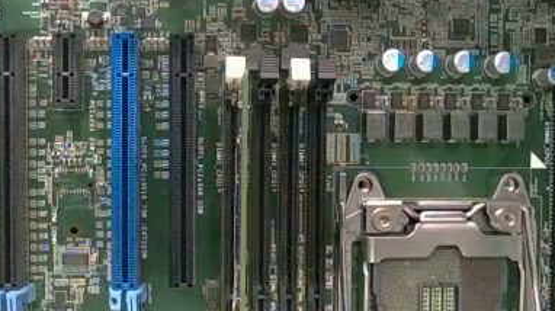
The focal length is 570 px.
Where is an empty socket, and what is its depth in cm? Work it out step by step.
Location: (440, 300)
Edges: (343, 304), (538, 306)
Span in the image = sqrt((538 - 343)^2 + (306 - 304)^2) = 195 px
True span ≈ 7.5 cm
Distance from the camera = focal length * true span / span in the image = 570 * 7.5 / 195 = 21.9 cm
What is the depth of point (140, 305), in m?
0.206
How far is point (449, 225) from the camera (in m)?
0.208
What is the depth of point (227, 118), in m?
0.208
